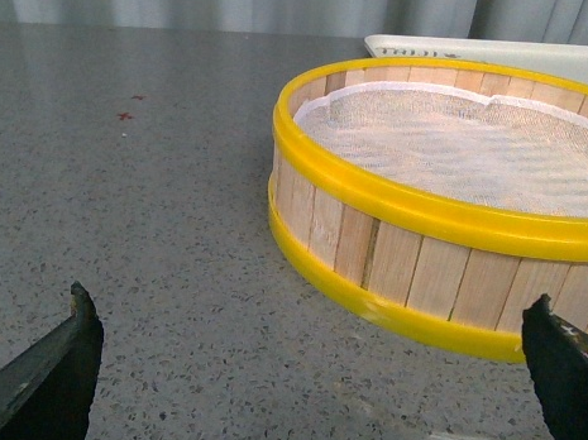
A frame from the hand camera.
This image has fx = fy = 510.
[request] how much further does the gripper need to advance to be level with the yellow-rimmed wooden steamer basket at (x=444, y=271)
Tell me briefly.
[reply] About 3.2 in, forward only.
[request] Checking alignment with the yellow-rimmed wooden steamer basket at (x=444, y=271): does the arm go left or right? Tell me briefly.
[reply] The yellow-rimmed wooden steamer basket at (x=444, y=271)? right.
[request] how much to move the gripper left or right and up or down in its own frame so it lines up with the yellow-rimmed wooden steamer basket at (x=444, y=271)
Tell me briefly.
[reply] Move 2.4 in to the right and 1.8 in down.
